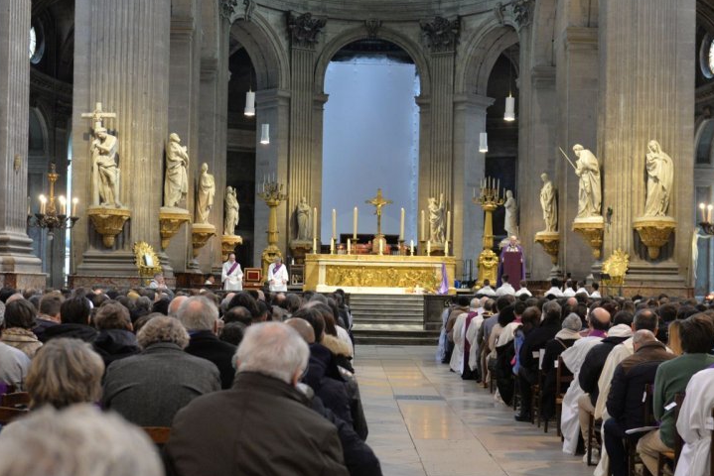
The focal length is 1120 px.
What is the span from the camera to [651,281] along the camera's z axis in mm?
22878

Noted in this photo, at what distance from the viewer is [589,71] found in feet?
96.8

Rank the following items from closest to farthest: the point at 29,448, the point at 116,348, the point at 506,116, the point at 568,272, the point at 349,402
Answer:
the point at 29,448
the point at 349,402
the point at 116,348
the point at 568,272
the point at 506,116

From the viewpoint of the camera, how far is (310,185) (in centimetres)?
4055

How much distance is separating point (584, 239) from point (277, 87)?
17.7m

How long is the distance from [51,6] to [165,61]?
63.0 ft

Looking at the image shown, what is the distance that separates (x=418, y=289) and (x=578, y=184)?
5.45 meters

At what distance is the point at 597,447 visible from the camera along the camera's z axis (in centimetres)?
1117

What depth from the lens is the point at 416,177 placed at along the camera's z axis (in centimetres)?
4408

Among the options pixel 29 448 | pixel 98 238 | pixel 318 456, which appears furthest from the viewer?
pixel 98 238

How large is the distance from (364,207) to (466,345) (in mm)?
25147

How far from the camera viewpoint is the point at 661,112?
23476 millimetres

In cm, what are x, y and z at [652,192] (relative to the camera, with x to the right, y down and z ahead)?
(602, -92, 2283)

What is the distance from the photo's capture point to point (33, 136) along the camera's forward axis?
137ft

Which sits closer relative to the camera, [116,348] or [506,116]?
[116,348]

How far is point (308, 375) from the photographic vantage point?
576 centimetres

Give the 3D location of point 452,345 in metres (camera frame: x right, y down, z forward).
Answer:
(1.87, 2.11, 21.98)

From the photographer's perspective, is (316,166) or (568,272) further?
(316,166)

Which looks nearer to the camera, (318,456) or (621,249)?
(318,456)

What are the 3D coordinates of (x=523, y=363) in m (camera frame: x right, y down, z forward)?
(2.00, 1.50, 13.40)

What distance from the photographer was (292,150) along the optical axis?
40270 millimetres

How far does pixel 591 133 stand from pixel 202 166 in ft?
34.7

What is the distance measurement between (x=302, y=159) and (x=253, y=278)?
1180 centimetres
